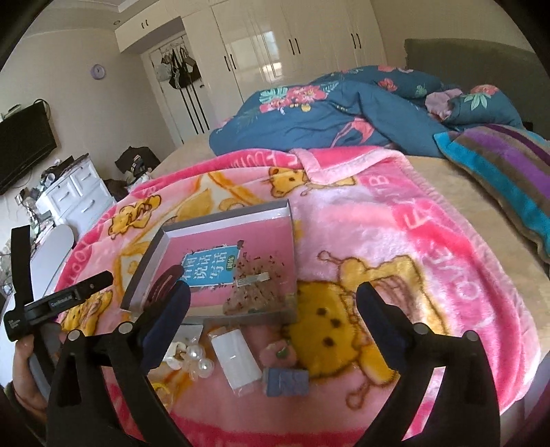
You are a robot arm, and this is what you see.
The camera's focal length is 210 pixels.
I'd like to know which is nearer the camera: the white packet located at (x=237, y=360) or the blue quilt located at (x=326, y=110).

The white packet is in front.

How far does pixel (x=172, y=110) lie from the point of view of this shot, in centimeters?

Pixel (x=172, y=110) sits about 277 cm away.

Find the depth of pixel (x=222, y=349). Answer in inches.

8 in.

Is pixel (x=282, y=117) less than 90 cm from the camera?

Yes.

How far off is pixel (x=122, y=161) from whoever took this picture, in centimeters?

Looks like 181 cm.

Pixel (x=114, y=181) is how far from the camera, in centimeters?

Somewhere near 145 cm.

